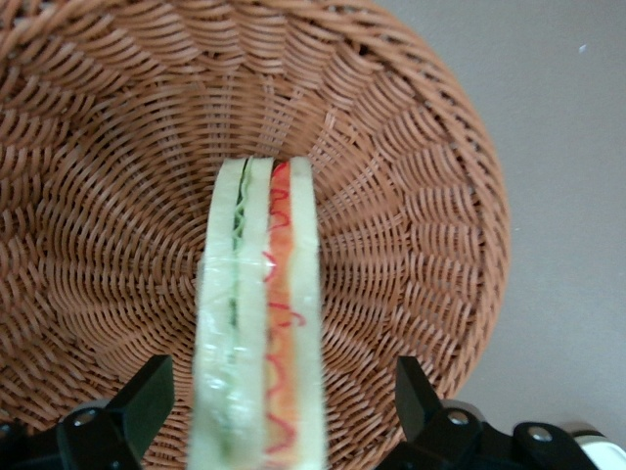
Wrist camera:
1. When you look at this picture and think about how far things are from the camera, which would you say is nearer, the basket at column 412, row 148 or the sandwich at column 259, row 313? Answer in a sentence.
The nearer one is the sandwich.
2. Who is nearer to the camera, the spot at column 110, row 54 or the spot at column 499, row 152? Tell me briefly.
Going with the spot at column 110, row 54.
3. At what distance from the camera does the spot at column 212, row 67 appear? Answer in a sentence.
It's 0.188 m away.
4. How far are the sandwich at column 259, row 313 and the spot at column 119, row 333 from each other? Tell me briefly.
Looks like 0.121 m.
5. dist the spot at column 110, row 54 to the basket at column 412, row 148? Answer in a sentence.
It comes to 0.147 m.
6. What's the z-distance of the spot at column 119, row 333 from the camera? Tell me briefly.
0.227 m from the camera.
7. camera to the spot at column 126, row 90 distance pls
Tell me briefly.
0.189 m or so.
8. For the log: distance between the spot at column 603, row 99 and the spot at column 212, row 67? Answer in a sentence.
I get 0.225 m.
